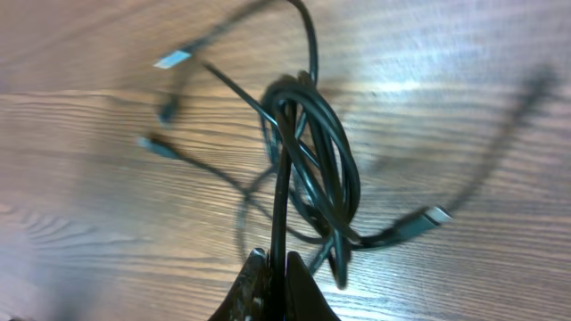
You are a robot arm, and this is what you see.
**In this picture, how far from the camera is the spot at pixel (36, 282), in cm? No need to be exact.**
In this image, the depth of the spot at pixel (36, 282) is roughly 43 centimetres.

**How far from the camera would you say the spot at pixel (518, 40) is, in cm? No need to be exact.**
Along the camera's viewing axis, the spot at pixel (518, 40) is 17 centimetres out.

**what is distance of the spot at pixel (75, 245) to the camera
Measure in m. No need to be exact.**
The range from the camera to the spot at pixel (75, 245) is 0.38 metres.

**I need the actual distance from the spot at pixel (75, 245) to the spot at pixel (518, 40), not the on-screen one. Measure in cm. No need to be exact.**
Measured in 3D, the distance from the spot at pixel (75, 245) to the spot at pixel (518, 40) is 50 centimetres.

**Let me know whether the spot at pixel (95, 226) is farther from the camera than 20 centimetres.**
Yes

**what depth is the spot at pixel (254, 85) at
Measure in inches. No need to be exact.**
The spot at pixel (254, 85) is at a depth of 9 inches.

